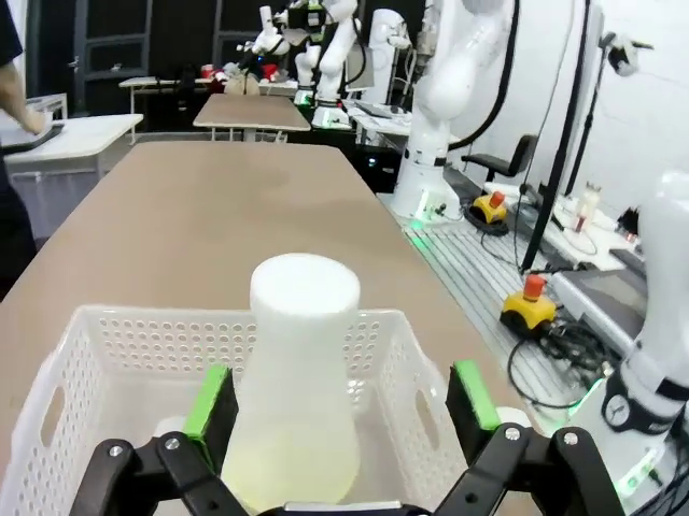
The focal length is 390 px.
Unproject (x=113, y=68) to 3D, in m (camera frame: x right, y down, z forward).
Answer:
(-3.102, -2.682, 4.170)

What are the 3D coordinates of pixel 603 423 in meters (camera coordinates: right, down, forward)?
(0.335, 0.202, 0.392)

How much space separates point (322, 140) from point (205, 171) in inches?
52.39

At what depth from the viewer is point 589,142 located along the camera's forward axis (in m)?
2.49

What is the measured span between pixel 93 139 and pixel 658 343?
1.46m

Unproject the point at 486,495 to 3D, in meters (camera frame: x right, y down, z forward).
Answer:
(0.033, 0.052, 0.074)

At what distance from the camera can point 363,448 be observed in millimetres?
300

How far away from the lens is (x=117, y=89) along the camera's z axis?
433.4 cm

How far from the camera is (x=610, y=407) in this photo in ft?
1.25

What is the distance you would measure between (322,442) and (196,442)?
10.2 centimetres

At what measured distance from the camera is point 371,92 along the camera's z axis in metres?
3.49

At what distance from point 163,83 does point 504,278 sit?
4419 millimetres

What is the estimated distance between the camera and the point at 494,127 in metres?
3.64

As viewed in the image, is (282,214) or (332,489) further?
(282,214)

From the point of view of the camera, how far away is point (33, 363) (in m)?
0.29

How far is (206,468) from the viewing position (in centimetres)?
8.6

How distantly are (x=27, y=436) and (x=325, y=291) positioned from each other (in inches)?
8.39

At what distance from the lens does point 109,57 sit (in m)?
4.08

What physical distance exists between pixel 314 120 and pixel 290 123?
0.15 m

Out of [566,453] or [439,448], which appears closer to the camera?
[566,453]

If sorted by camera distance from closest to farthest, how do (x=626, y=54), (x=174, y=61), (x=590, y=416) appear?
(x=590, y=416)
(x=626, y=54)
(x=174, y=61)

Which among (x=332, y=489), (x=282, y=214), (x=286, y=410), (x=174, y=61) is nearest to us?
(x=286, y=410)

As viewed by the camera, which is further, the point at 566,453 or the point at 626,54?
the point at 626,54
